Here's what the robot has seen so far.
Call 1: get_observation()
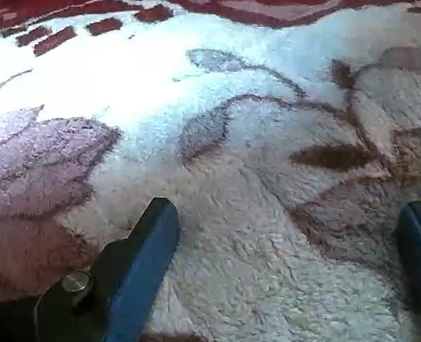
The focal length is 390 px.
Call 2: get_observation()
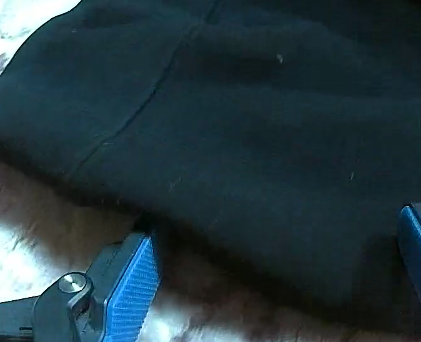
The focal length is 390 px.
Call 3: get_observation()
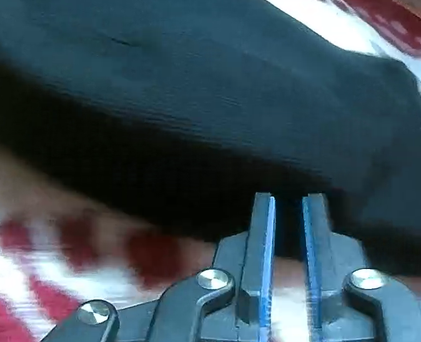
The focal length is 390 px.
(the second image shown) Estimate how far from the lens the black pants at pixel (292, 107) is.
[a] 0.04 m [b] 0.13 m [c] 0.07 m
[b] 0.13 m
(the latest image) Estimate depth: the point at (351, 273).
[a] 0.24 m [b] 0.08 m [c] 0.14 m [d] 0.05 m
[b] 0.08 m
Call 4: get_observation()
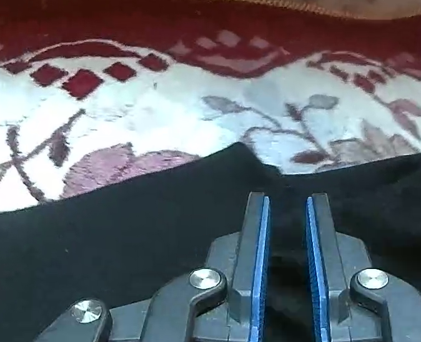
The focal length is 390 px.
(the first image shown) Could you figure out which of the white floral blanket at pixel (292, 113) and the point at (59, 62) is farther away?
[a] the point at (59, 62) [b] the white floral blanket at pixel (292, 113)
[a] the point at (59, 62)
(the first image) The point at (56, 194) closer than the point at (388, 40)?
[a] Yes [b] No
[a] Yes
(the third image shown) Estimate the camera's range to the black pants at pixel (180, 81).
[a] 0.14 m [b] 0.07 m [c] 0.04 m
[a] 0.14 m
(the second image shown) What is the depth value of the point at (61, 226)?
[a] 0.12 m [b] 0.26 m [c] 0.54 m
[a] 0.12 m
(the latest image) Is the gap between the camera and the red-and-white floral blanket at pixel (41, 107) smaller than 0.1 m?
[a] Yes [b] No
[b] No
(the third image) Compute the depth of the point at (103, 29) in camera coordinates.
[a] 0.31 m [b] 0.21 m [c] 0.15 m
[c] 0.15 m
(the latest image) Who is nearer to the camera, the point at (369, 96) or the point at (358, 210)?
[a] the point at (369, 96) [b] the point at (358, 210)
[b] the point at (358, 210)
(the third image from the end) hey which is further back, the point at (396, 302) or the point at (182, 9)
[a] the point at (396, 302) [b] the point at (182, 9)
[b] the point at (182, 9)
